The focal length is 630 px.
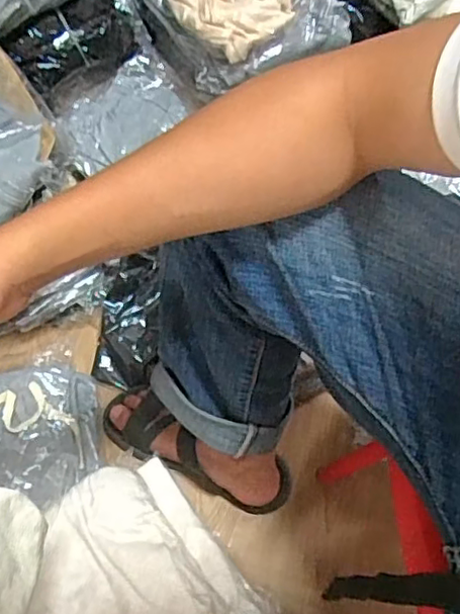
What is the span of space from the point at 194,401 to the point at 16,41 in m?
0.530

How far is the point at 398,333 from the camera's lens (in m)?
0.449

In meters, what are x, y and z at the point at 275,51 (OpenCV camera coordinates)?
(0.054, -0.312, 0.784)

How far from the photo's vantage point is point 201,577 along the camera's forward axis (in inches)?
25.46

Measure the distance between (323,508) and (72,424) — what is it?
34.5 centimetres

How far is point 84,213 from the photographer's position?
374mm

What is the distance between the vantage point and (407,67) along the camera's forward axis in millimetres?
353

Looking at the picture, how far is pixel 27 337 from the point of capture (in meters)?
0.917

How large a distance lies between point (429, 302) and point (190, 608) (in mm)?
388

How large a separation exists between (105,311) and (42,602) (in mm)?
386

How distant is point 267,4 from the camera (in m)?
0.765

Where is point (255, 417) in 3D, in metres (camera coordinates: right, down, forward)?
(0.026, 0.116, 0.661)

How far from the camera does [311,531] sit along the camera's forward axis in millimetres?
817

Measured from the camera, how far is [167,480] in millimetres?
759

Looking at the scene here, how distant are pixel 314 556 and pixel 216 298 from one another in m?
0.449

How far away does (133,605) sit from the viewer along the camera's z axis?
62.9cm

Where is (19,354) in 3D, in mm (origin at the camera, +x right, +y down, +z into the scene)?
(-299, 68, 885)
